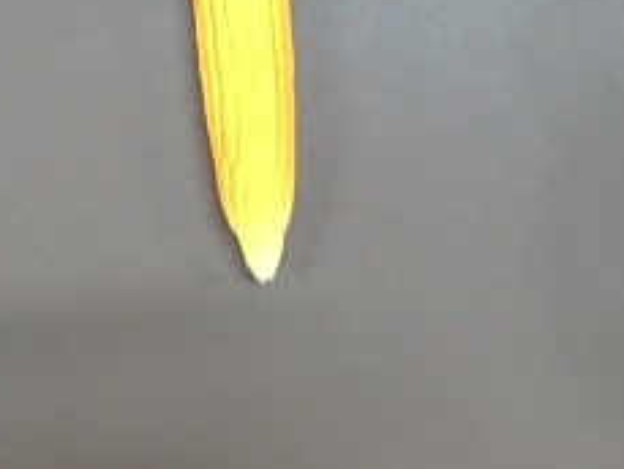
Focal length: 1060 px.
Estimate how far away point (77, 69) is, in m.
0.58
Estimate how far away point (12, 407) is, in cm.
63.3
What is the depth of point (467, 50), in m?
0.58
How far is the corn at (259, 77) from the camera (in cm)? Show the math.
Physical size ≈ 4.8 cm
Edges: (204, 82), (293, 75)
Apparent size = √((293 − 204)² + (82 − 75)²) = 89 px
Distance from the camera = focal length × physical size / apparent size = 1060 × 4.8 / 89 = 57.2 cm
